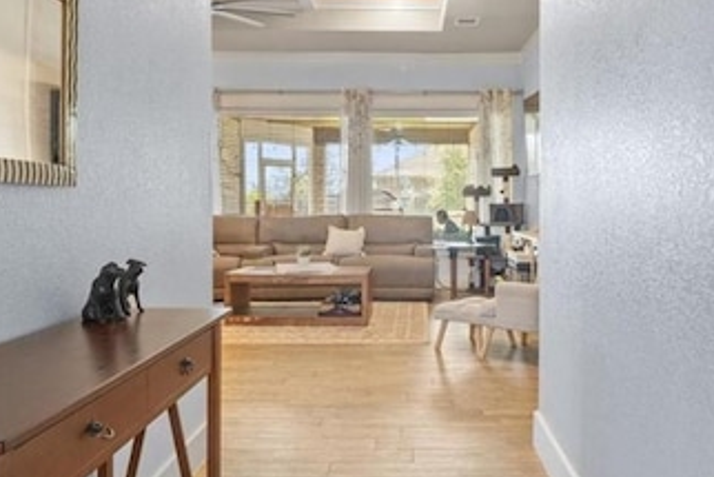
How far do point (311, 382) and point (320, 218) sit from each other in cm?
397

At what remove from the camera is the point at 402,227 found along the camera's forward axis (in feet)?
25.1

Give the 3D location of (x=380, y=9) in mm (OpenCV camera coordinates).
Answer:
(263, -2345, 6667)

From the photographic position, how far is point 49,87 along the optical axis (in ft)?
5.69

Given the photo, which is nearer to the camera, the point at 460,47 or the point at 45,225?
the point at 45,225

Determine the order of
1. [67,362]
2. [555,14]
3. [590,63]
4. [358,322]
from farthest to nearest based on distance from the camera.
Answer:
[358,322]
[555,14]
[590,63]
[67,362]

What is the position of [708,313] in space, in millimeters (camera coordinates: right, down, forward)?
(715, 152, 1276)

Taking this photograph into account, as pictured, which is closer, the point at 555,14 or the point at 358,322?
the point at 555,14

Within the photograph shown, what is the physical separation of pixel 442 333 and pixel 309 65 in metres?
4.49

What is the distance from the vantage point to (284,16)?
672 centimetres

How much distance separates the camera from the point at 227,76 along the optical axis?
26.6ft

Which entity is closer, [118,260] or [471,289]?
[118,260]

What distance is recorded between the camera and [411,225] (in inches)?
301

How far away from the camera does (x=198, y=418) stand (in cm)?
285

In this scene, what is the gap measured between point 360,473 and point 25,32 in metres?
2.00

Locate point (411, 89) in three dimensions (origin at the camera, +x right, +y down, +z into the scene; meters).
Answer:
(0.69, -1.82, 7.93)

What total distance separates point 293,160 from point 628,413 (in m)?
6.94

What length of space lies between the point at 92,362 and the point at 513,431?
226 centimetres

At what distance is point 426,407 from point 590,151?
188 cm

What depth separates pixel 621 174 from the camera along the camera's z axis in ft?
5.85

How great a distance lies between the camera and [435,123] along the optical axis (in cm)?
822

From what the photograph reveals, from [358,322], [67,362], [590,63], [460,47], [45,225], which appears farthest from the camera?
[460,47]

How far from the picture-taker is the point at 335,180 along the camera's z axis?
8289 millimetres
